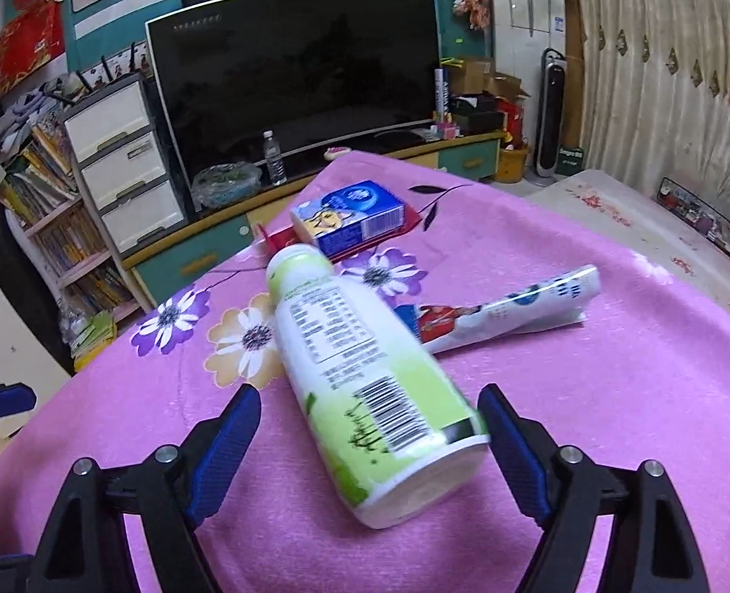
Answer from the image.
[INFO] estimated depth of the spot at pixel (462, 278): 20.5 cm
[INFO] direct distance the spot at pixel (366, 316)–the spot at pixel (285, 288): 5.8 cm
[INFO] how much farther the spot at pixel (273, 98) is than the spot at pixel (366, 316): 107.1 cm
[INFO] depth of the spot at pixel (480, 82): 149.1 cm
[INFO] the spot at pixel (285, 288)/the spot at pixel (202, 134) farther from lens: the spot at pixel (202, 134)
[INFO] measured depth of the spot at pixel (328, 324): 11.9 cm
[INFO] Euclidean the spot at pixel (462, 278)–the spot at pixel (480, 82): 188.7 cm
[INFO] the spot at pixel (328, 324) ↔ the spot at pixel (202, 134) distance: 137.8 cm
